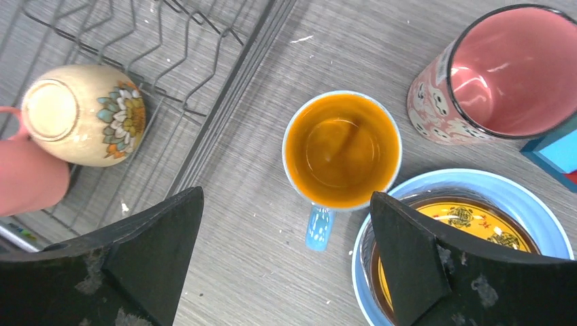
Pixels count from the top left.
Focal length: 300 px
> Estimate the true distance between the spot at pixel 352,257 and the spot at pixel 507,191. (in millimeters) A rough figure will do. Digits only.
158
> Work out which of the spot at pixel 507,191 and the spot at pixel 386,197 is closer to the camera.
spot at pixel 386,197
> Could you tell me how far apart the spot at pixel 88,145 and the spot at pixel 426,51 really are, in millimeters? A rough figure will do. Digits only.
355
> At what distance from the camera does the spot at pixel 426,51 appear, in millimeters? A rough figure will do. Digits only.
305
> Is the spot at pixel 406,246 in front of the spot at pixel 352,257, as seen from the camera? Answer yes or no.
Yes.
> Say the depth of the spot at pixel 88,145. (in millimeters) A rough figure will do. Digits only.
286
